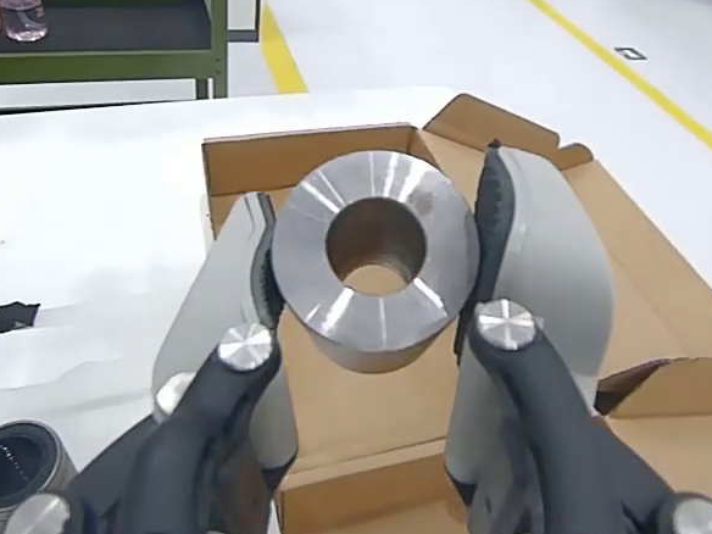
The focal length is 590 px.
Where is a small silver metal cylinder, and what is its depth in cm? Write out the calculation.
Position in the image: (385, 209)
Endpoints: (303, 325), (448, 180)
Span in the image = sqrt((448 - 303)^2 + (325 - 180)^2) = 205 px
Real span: about 3.9 cm
Depth = focal length * real span / span in the image = 590 * 3.9 / 205 = 11.2 cm
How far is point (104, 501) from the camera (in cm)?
7.6
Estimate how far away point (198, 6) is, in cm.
130.6
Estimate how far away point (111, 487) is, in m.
0.08
